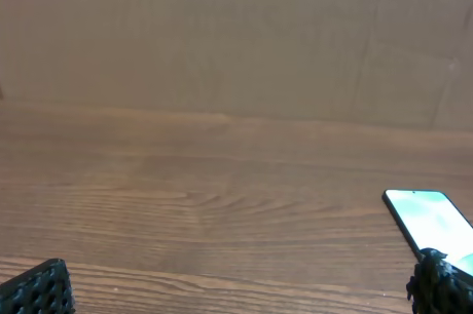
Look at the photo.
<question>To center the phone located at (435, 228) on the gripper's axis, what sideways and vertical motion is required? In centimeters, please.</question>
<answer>21.8 to the right, 15.1 down</answer>
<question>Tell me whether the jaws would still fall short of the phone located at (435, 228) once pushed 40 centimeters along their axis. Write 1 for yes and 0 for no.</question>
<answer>0</answer>
